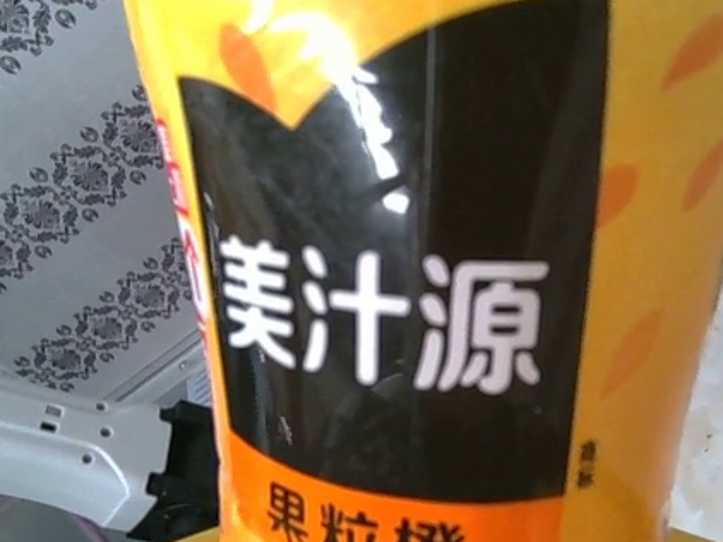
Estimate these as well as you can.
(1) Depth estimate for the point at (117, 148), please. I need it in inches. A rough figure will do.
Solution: 25
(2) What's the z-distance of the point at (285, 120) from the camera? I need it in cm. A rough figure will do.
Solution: 5
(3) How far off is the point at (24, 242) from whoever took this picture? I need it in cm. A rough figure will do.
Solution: 66
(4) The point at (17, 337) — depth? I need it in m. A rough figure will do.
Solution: 0.72
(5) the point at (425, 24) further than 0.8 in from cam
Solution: yes
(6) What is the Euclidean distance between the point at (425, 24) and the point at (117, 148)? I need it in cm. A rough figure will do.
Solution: 64
